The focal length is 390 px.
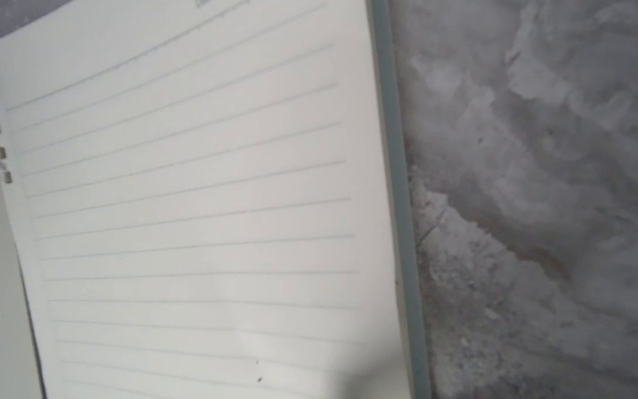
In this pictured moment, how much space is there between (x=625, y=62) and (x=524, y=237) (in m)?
0.035

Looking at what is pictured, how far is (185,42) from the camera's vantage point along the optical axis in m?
0.120

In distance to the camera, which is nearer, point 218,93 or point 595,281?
point 595,281

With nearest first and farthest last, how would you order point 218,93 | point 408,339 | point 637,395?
point 637,395 < point 408,339 < point 218,93

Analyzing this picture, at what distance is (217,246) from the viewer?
0.395ft

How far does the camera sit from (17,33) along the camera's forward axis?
17.8 centimetres

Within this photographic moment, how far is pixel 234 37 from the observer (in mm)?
109

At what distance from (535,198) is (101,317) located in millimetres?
163

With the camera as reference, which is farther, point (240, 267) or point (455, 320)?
point (240, 267)

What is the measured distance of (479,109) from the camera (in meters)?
0.081

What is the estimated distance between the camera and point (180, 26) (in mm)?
121

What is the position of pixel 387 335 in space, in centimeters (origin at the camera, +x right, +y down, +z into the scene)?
(1.7, 3.2, 9.4)

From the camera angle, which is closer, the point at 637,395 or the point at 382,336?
the point at 637,395

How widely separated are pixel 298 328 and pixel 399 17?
0.253 ft

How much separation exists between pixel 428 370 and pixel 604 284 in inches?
1.72

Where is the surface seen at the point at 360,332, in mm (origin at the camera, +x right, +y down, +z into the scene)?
(11, 32, 98)

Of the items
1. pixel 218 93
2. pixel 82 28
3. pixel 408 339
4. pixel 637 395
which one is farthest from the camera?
pixel 82 28

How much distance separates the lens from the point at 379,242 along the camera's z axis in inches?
3.65

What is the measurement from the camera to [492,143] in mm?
79

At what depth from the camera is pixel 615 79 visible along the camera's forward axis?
6.7cm

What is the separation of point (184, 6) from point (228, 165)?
0.043 m

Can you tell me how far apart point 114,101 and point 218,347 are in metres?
0.083

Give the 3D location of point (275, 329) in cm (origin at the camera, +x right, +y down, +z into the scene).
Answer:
(-1.2, 3.5, 11.1)
